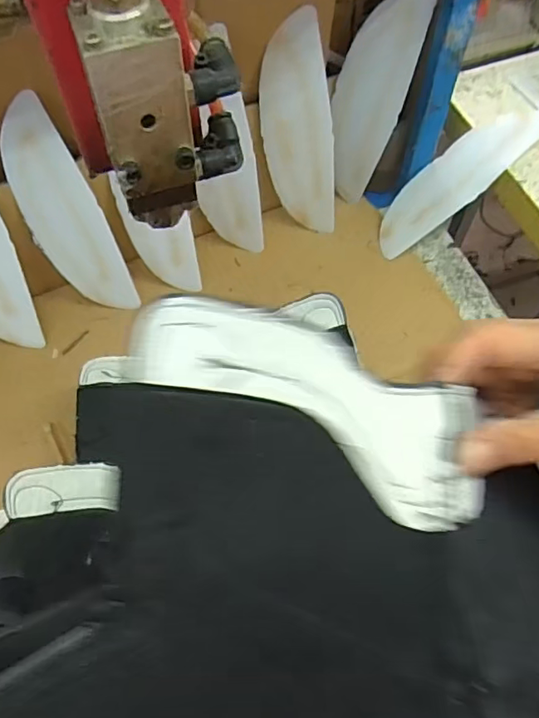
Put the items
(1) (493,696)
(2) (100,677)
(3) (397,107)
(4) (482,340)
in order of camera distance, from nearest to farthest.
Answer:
1. (2) (100,677)
2. (1) (493,696)
3. (4) (482,340)
4. (3) (397,107)

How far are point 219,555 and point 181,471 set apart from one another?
0.03 metres

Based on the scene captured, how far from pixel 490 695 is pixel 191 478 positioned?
13.5 centimetres

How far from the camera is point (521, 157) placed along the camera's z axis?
61.3cm

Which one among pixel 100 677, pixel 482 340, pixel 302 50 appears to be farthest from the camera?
pixel 302 50

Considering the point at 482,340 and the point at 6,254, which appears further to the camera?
the point at 6,254

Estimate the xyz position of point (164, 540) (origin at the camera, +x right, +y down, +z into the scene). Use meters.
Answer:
(-0.035, 0.061, 0.182)

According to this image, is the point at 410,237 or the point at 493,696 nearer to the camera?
the point at 493,696

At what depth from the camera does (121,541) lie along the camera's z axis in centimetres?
18.0

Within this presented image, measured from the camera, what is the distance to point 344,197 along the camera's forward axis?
67.1 cm

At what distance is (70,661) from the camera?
6.91 inches

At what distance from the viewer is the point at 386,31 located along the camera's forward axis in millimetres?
552

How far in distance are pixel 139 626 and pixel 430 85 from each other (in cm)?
56.2

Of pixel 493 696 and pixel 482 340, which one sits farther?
pixel 482 340

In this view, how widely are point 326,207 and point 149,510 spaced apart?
510 millimetres

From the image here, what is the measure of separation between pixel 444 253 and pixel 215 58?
47.1cm

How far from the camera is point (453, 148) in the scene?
25.38 inches

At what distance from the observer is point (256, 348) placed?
19.3 cm

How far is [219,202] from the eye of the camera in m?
0.60

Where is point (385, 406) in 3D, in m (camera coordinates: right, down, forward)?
(0.046, 0.019, 0.218)

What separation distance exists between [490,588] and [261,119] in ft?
1.65

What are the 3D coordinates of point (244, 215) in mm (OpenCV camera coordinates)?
(-28, -159, 610)

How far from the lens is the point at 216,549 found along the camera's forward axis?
189 millimetres
